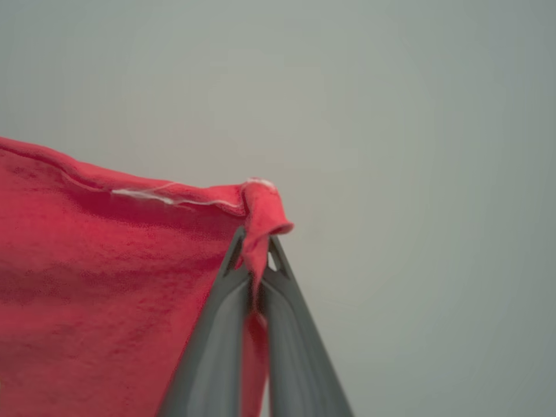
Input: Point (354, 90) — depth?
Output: 29.8 centimetres
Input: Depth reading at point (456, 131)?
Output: 31.0 centimetres
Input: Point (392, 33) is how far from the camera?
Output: 29.4 centimetres
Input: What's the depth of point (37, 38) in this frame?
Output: 27.8 centimetres
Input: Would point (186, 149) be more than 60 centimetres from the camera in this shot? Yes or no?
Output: no
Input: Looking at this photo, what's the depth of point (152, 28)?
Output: 28.4 centimetres
